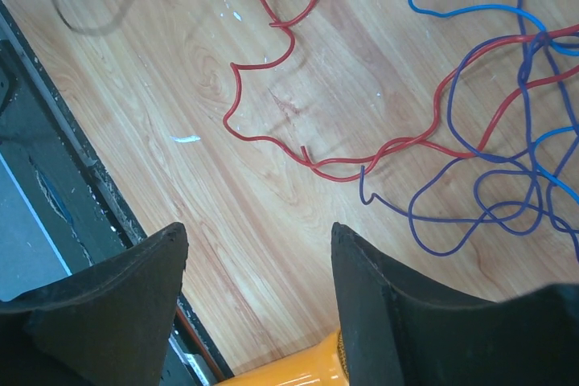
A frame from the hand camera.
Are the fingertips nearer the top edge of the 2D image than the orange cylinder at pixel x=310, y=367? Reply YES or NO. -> YES
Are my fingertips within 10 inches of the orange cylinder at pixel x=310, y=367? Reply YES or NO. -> YES
